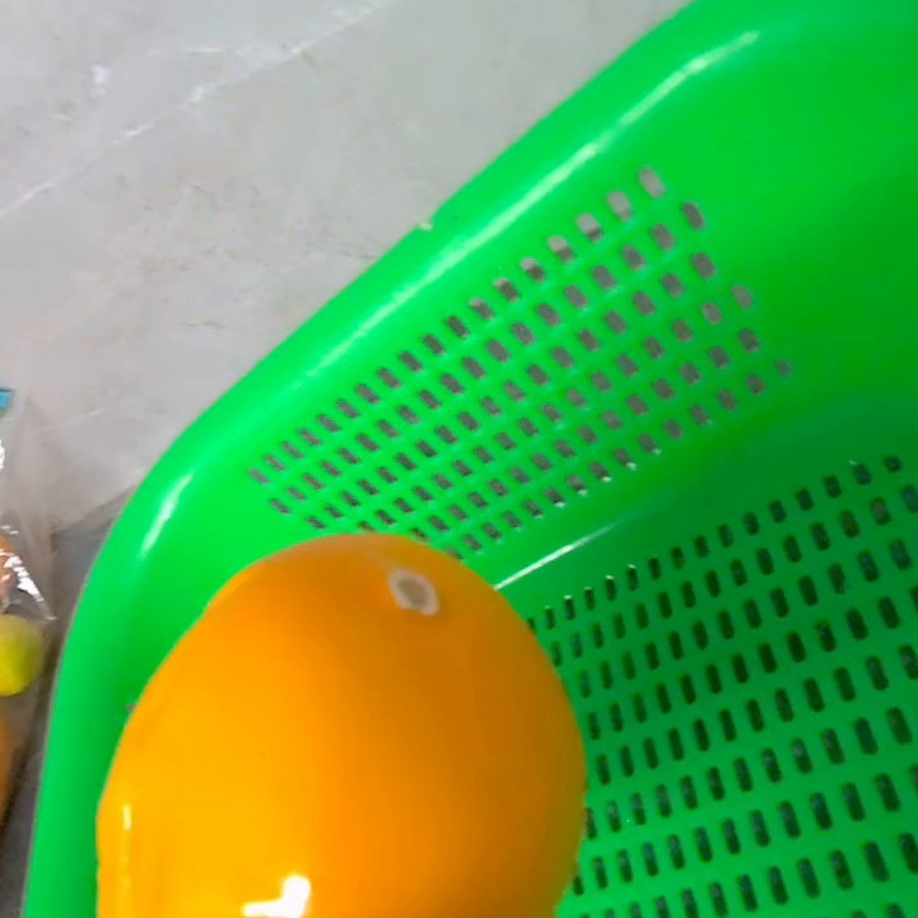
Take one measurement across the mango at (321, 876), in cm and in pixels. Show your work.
Real size: about 5.4 cm
Opposite edges: (99, 871), (571, 882)
Apparent size = sqrt((571 - 99)^2 + (882 - 871)^2) = 472 px
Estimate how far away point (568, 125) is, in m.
0.175
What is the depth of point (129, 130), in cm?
31.7
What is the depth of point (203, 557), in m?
0.253
